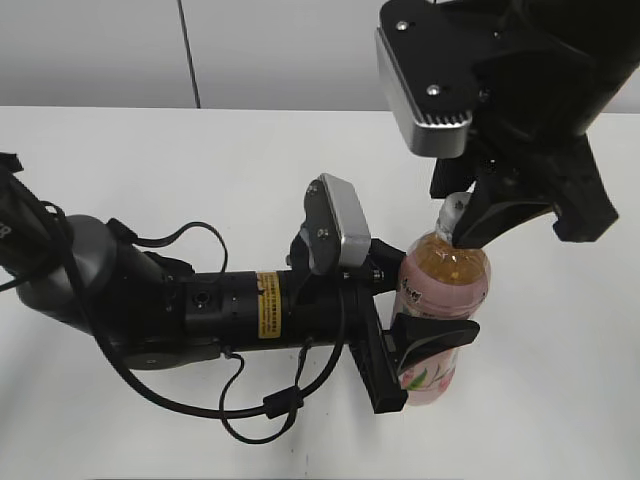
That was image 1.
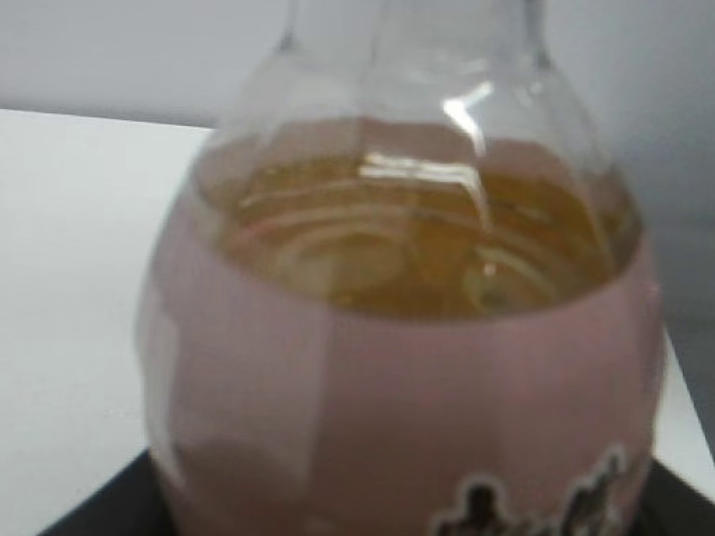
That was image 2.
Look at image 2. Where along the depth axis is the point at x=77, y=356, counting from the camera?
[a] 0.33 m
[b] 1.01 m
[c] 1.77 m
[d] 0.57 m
a
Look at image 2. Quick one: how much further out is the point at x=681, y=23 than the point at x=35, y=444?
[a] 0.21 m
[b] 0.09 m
a
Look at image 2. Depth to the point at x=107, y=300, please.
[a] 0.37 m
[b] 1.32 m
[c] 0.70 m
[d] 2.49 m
a
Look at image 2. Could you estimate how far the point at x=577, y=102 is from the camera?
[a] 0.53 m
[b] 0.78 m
a
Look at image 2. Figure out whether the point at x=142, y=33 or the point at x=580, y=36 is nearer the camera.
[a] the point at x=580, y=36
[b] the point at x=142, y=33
a
